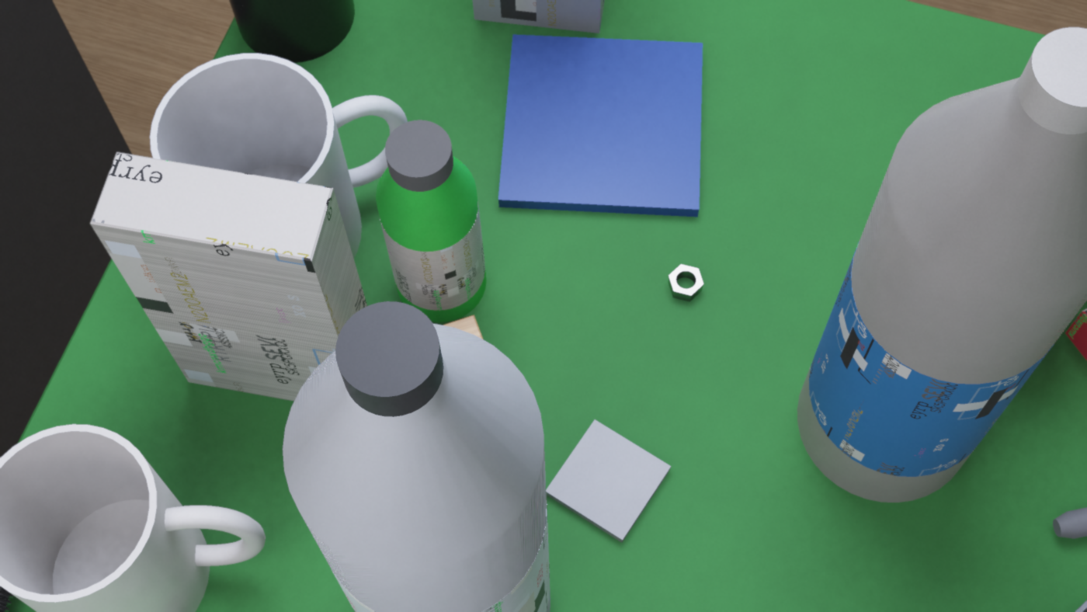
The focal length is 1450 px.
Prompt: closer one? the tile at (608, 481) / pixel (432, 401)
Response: Pixel (432, 401)

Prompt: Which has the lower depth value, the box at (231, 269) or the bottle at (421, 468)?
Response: The bottle

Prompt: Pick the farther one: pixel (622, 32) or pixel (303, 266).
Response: Pixel (622, 32)

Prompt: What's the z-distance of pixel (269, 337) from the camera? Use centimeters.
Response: 67.1 cm

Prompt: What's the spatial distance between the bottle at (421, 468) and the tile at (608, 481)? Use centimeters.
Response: 28.6 cm

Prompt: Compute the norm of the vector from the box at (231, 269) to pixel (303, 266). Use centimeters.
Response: 3.7 cm

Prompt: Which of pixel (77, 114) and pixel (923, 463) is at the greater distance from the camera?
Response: Pixel (77, 114)

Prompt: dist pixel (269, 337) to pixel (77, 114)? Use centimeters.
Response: 70.7 cm

